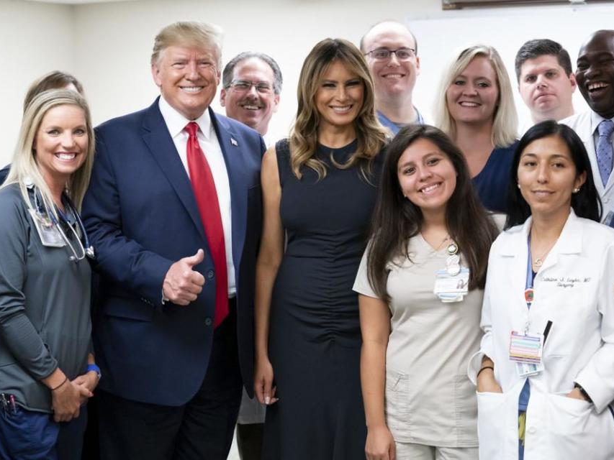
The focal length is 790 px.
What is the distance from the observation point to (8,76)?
23.0ft

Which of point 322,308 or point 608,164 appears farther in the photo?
point 608,164

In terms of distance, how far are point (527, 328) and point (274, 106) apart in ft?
8.18

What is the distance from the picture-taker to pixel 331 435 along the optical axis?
8.83 ft

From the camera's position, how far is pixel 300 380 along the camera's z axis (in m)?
2.71

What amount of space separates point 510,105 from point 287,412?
1.53 meters

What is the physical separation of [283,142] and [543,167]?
0.98 m

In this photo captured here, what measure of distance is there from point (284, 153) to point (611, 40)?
1661mm

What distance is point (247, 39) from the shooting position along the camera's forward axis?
7157 mm

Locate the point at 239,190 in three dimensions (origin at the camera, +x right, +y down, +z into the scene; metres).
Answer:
(-0.24, -0.14, 2.84)

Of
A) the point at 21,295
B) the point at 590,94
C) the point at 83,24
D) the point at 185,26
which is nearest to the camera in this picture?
the point at 21,295

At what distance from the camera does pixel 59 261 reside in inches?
99.9

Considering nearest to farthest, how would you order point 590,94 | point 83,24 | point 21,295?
1. point 21,295
2. point 590,94
3. point 83,24

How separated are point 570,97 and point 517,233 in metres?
2.10

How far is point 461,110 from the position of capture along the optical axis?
10.5 ft

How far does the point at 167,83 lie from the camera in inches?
114

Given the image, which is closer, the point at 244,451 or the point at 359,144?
the point at 359,144

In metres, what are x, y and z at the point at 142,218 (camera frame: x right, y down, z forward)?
(-0.57, -0.04, 2.73)

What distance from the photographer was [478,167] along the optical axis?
3118 mm

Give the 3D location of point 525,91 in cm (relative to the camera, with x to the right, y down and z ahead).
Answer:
(118, -75, 423)

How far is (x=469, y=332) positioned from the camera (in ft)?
8.05

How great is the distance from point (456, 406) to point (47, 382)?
129 cm

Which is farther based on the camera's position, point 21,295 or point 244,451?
point 244,451
